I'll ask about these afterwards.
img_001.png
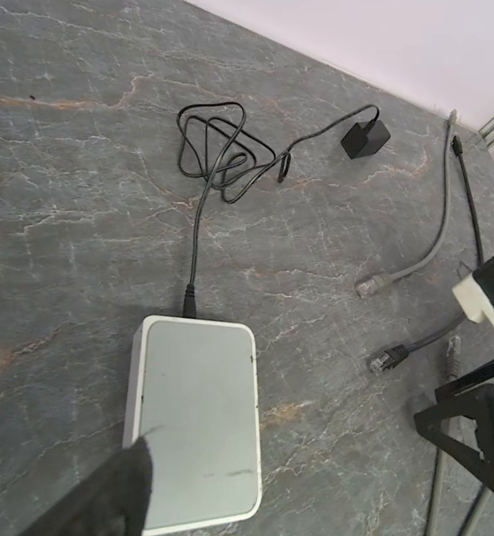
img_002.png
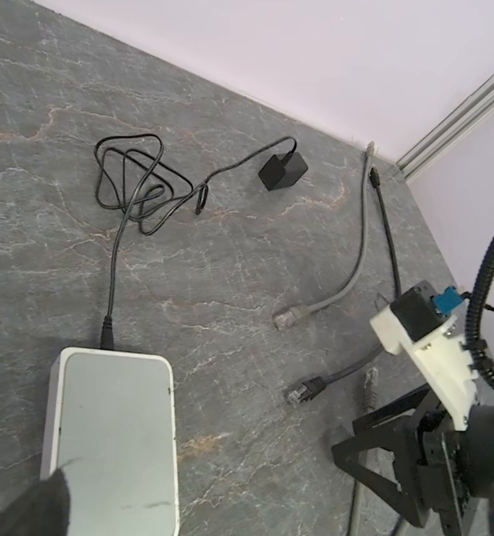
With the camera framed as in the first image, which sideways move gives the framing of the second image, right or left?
right
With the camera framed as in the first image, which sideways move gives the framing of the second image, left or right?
right
